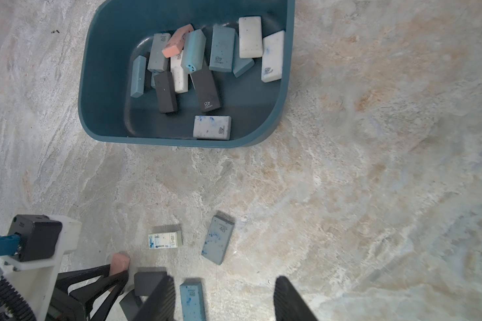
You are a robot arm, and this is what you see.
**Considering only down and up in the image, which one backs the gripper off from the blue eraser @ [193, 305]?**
Up.

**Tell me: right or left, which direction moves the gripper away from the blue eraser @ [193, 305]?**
Right.

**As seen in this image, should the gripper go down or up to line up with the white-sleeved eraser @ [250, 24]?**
Up.

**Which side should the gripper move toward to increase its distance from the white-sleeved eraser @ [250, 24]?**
Left.

